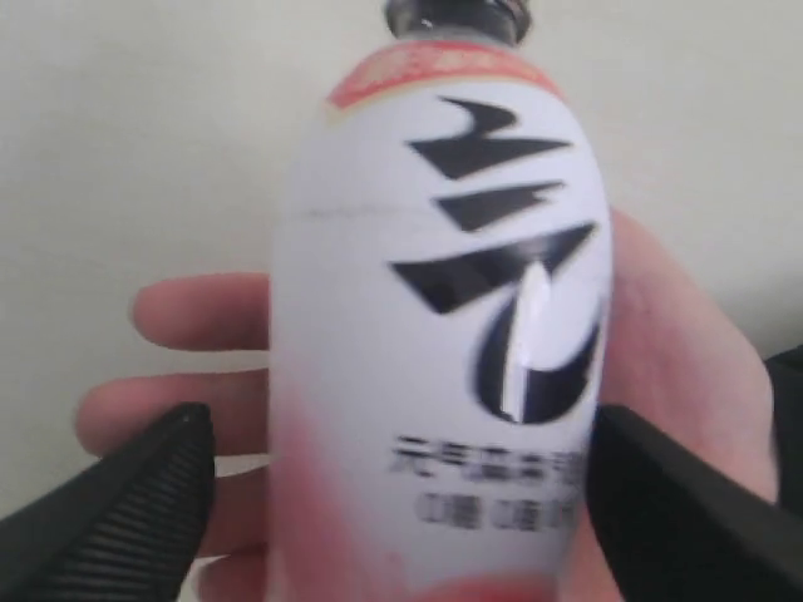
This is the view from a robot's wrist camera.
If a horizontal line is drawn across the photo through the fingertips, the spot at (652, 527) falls below it.
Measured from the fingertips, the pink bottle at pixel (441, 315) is 4.2 cm away.
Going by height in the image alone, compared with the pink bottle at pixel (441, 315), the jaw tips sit lower.
